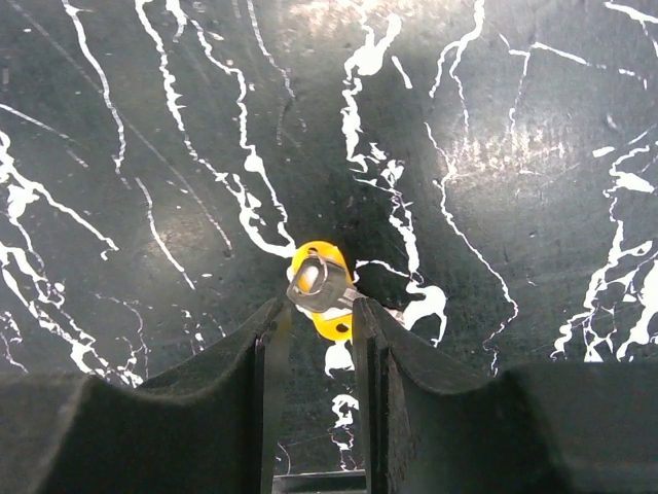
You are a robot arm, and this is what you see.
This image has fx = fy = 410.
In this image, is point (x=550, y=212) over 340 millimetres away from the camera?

No.

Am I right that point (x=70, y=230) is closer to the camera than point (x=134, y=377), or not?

Yes.

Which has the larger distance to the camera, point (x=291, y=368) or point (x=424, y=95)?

Point (x=291, y=368).

